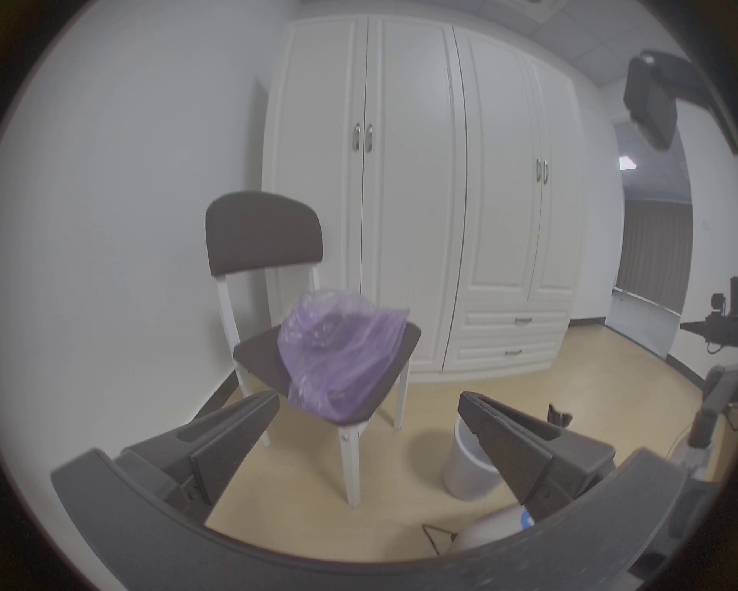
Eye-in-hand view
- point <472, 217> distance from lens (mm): 700
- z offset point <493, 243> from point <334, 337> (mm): 361
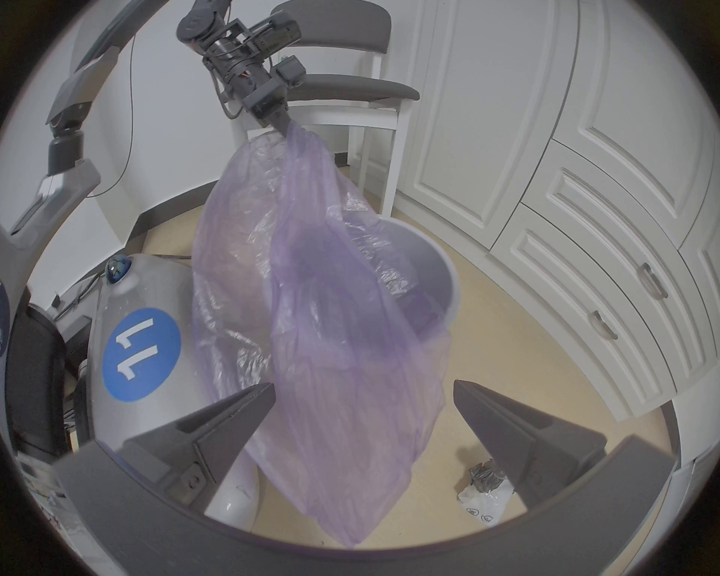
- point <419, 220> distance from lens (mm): 732
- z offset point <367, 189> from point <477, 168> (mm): 450
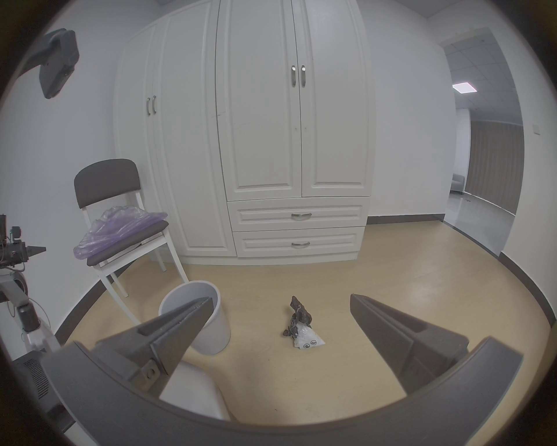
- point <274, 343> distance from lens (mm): 505
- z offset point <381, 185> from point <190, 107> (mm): 699
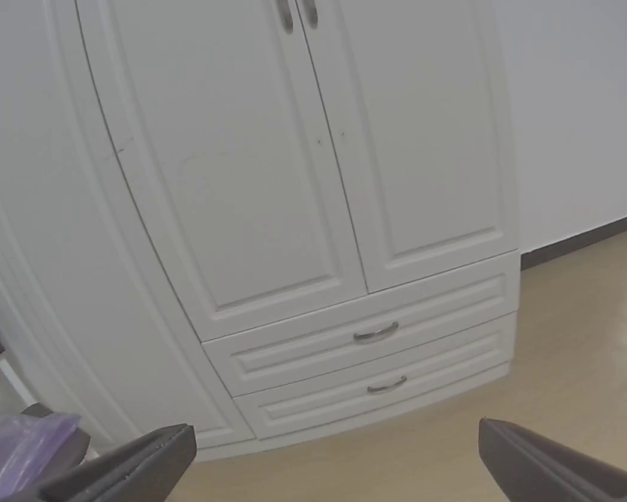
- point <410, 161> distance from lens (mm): 588
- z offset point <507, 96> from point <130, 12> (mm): 108
